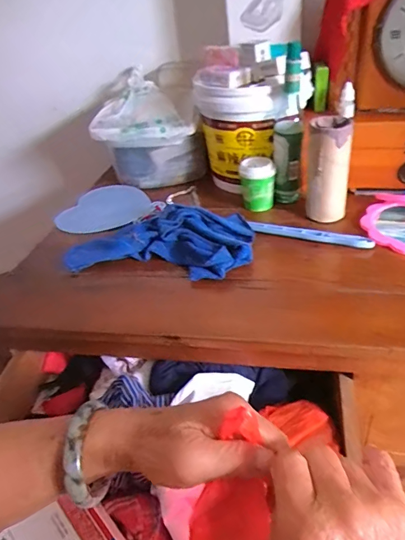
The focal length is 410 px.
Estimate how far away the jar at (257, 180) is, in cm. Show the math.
Edge pixels: (255, 156), (261, 212)
True size ≈ 9.2 cm
Size in pixels = √((261 - 255)² + (212 - 156)²) = 56 px
Distance = focal length · true size / size in pixels = 410 · 9.2 / 56 = 67.4 cm
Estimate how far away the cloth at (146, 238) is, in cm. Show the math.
Edge pixels: (70, 248), (252, 260)
True size ≈ 26.1 cm
Size in pixels = √((252 - 70)² + (260 - 248)²) = 182 px
Distance = focal length · true size / size in pixels = 410 · 26.1 / 182 = 58.8 cm
